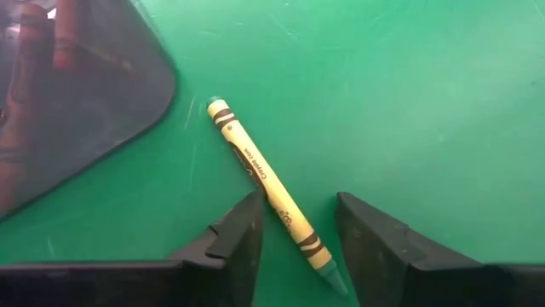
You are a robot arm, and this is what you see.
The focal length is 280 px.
With the spot at [364, 225] as zero, what's the depth of the spot at [444, 72]?
=> 37 millimeters
Please determine how far apart the yellow crayon near [265, 184] and the spot at [180, 94] are.
=> 56 millimeters
From this vantage point, how far off is the yellow crayon near [265, 184]?
=> 109 millimeters
Let me know the depth of the spot at [526, 95].
=> 111 millimeters
